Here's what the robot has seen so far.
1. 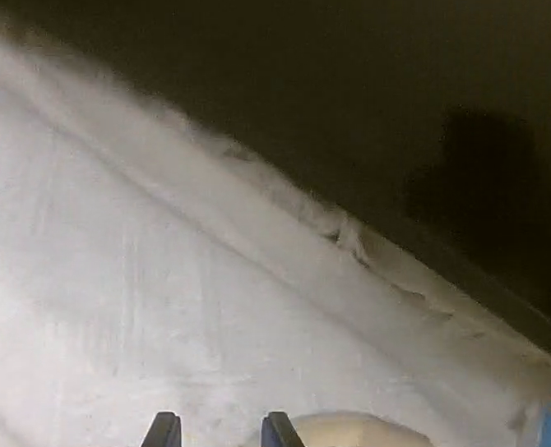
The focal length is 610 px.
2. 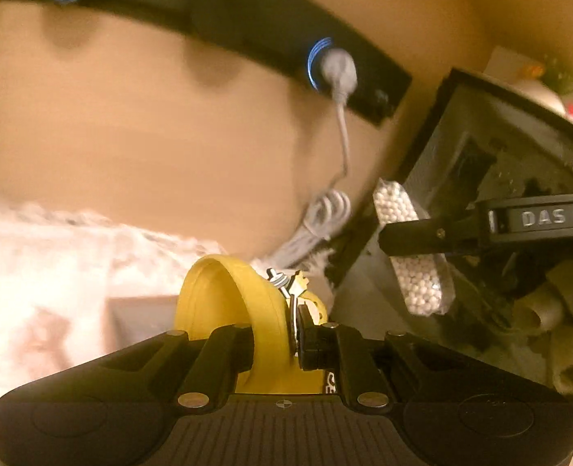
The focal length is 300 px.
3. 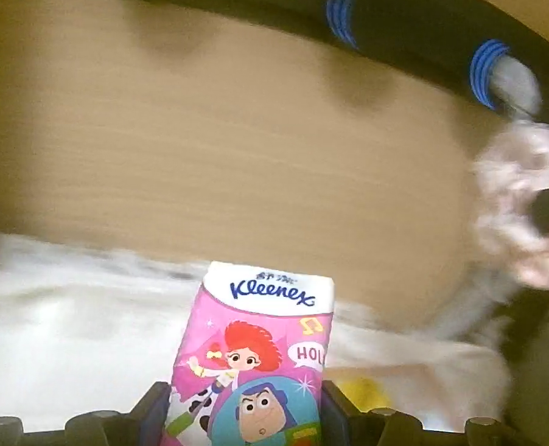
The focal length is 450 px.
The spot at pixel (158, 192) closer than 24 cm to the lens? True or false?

false

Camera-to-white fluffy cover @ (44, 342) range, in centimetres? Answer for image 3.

26.7 cm

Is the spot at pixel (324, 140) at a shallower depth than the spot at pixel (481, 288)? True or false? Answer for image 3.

true

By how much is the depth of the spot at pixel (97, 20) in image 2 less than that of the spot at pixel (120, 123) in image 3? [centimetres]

13.8 cm

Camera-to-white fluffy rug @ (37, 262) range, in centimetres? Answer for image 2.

22.1 cm

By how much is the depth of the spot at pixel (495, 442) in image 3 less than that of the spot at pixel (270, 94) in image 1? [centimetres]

30.2 cm

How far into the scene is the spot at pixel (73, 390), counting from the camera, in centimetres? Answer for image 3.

27.1 cm

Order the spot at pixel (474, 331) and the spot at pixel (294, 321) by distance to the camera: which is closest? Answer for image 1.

the spot at pixel (294, 321)

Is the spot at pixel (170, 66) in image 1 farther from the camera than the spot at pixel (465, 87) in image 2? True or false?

true

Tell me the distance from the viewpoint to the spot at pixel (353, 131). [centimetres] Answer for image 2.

35.4 cm

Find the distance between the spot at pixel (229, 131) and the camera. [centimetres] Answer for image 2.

30.3 cm

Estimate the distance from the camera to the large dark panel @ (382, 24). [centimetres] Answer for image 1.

33.9 cm

